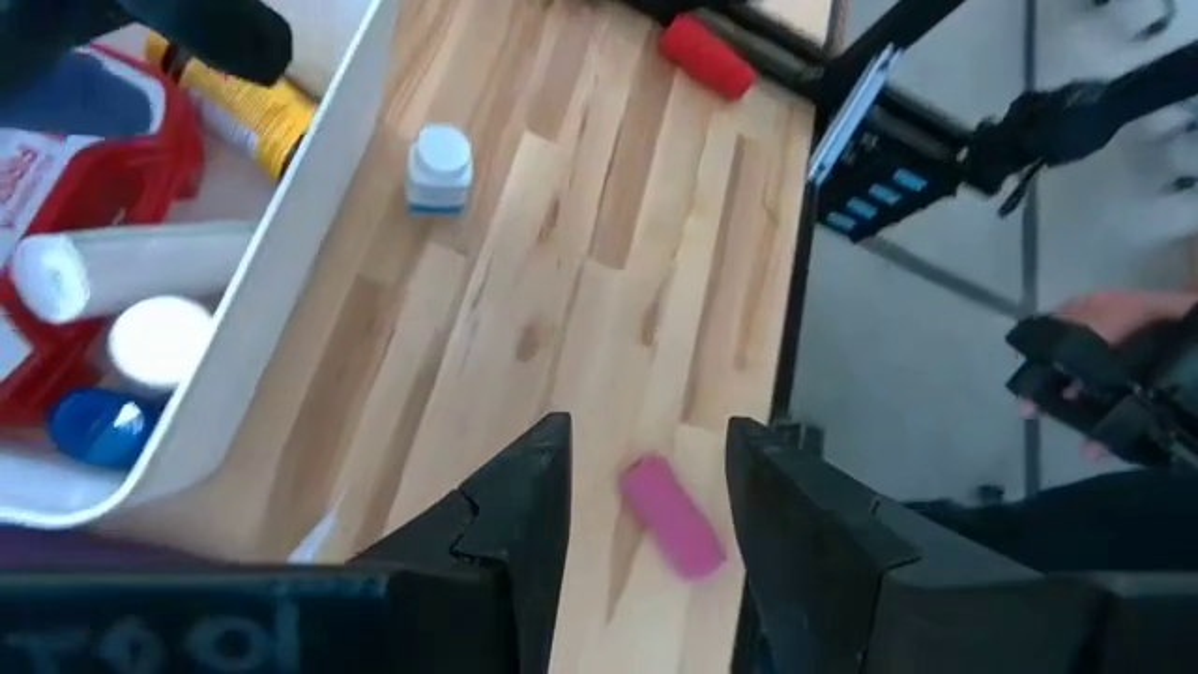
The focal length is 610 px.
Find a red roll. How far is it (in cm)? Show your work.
Position in the image: (693, 47)
Opposite edges: (693, 76), (722, 41)
Size in the image = √((722 − 693)² + (76 − 41)²) = 45 px
Physical size ≈ 4.7 cm
Depth = focal length × physical size ÷ size in the image = 610 × 4.7 ÷ 45 = 63.7 cm
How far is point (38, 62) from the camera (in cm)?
22.9
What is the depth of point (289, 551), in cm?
43.2
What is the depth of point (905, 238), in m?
1.94
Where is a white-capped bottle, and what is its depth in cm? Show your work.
Position in the image: (438, 158)
Opposite edges: (409, 169), (472, 169)
Size in the image = 472 − 409 = 63 px
Physical size ≈ 4.8 cm
Depth = focal length × physical size ÷ size in the image = 610 × 4.8 ÷ 63 = 46.5 cm
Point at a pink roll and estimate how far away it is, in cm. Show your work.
Position in the image: (663, 506)
Opposite edges: (635, 464), (710, 574)
Size in the image = √((710 − 635)² + (574 − 464)²) = 133 px
Physical size ≈ 11.0 cm
Depth = focal length × physical size ÷ size in the image = 610 × 11.0 ÷ 133 = 50.5 cm
